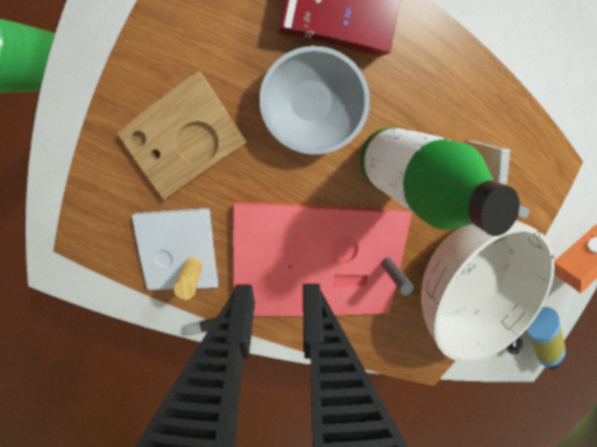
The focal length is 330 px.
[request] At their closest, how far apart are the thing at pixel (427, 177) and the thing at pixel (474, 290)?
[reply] roughly 7.1 cm
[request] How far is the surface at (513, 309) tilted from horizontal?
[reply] roughly 79 deg
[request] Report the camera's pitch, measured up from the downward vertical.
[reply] roughly 21 deg
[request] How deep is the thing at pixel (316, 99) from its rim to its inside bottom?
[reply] roughly 2.6 cm
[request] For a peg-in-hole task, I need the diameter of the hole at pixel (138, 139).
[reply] roughly 1.6 cm
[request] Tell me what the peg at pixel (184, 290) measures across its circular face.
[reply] roughly 2.0 cm
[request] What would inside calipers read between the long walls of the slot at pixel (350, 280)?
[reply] roughly 1.5 cm
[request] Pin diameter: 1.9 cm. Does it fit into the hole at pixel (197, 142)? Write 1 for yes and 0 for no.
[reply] 1
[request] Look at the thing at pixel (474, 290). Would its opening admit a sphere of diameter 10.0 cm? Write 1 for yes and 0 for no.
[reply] 1
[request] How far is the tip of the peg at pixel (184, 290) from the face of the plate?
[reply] roughly 4.8 cm
